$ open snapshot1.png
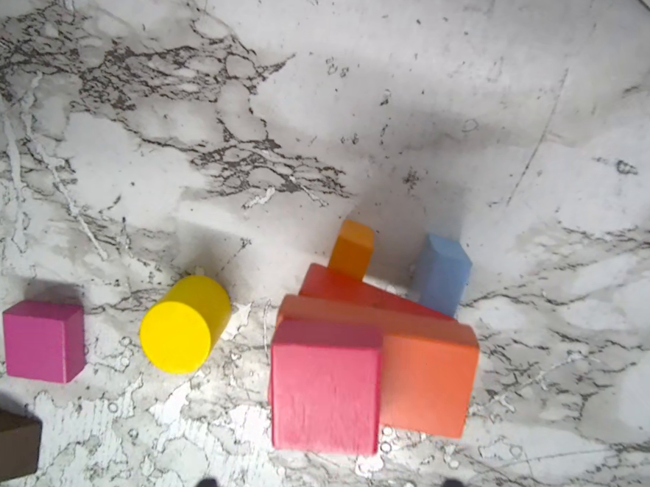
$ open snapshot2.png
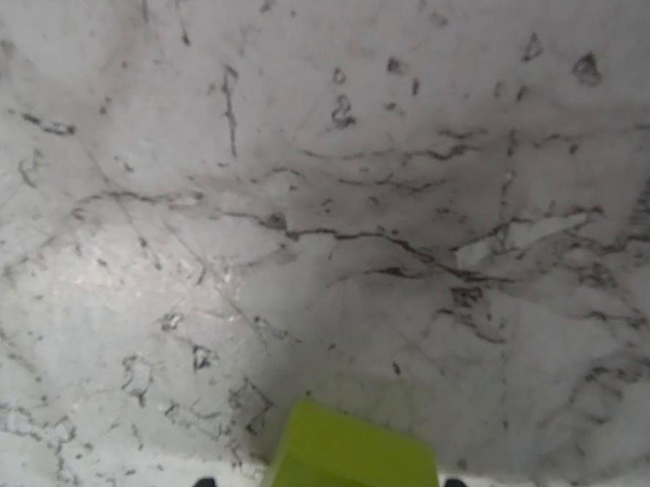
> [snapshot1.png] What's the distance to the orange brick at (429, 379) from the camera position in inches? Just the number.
5.6
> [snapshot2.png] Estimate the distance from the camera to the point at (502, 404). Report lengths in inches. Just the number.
3.9
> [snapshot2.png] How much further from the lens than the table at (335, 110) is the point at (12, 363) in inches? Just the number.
0.9
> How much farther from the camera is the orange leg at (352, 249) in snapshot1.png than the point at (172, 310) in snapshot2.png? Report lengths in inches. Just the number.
3.6
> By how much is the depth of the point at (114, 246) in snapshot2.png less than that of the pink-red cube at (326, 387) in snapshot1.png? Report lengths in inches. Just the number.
1.6
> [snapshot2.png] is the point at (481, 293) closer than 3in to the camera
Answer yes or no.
No.
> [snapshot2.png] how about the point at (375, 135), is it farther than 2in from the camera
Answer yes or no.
Yes.
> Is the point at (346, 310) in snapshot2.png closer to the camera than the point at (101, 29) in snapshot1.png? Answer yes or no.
Yes.
